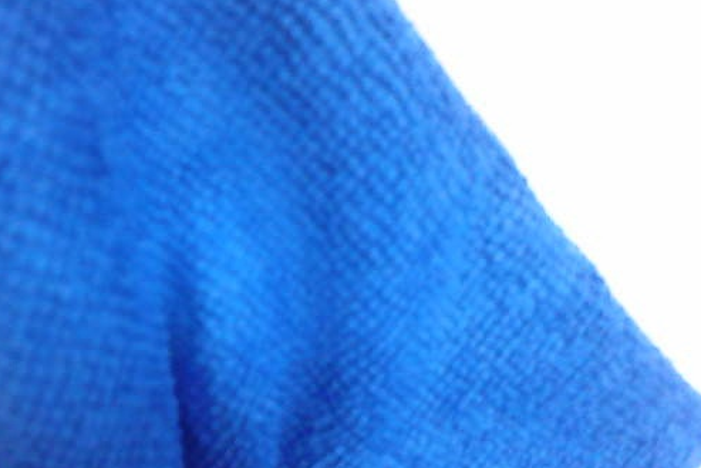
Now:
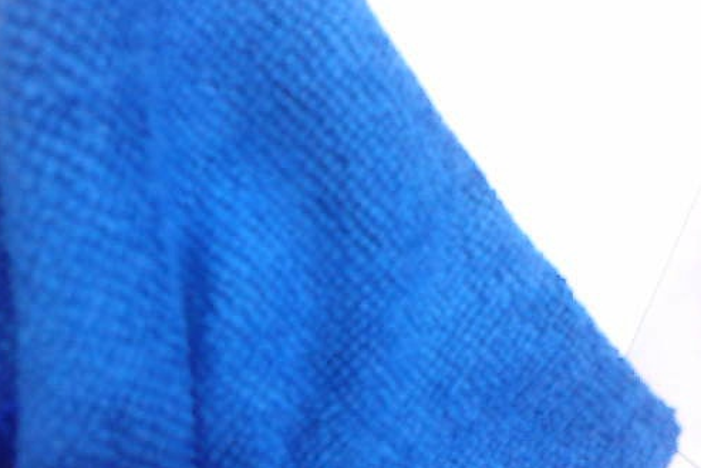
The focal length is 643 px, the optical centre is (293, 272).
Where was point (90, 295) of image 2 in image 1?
moved
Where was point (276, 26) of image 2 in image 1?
moved
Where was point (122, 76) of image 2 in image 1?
moved
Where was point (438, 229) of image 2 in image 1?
moved
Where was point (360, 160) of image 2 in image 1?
moved
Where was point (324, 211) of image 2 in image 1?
moved
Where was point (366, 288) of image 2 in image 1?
moved
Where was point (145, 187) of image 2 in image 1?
moved
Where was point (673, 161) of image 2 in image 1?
out of view
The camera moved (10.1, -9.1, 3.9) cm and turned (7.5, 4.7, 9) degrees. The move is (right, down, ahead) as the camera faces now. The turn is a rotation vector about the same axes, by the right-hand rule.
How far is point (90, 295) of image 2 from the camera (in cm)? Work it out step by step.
Same point in image 1: it moved, so can't triangulate
Depth: about 7.5 cm
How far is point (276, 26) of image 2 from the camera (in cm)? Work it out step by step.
Same point in image 1: it moved, so can't triangulate
Depth: about 8.1 cm
